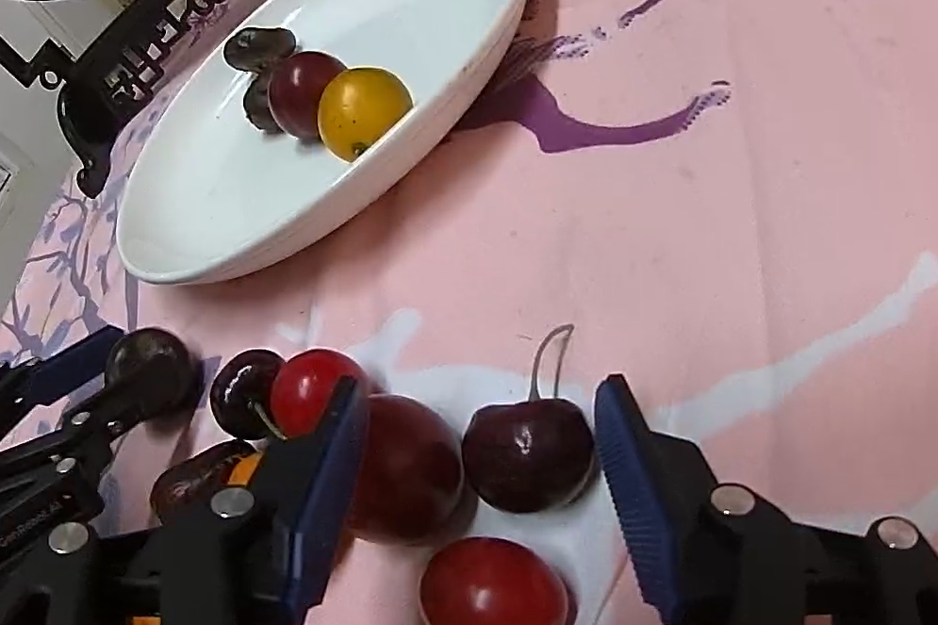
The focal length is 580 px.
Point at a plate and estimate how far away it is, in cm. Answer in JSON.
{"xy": [421, 0], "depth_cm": 29.8}
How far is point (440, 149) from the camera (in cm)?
22.3
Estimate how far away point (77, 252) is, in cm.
40.0
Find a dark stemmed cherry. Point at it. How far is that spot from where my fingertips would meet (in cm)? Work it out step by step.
Where the fingertips would meet: at (489, 403), depth ≈ 12.9 cm
Dark stemmed cherry: at (531, 452), depth ≈ 11.3 cm
Forward = object depth − fingertip depth = 11.3 − 12.9 = -1.6 cm
Right of the fingertips ≈ 0.8 cm
Down from the fingertips ≈ 0.6 cm
Distance = √(forward² + right² + down²) = √((-1.6)² + 0.8² + 0.6²) = 1.9 cm
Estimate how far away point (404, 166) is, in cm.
19.4
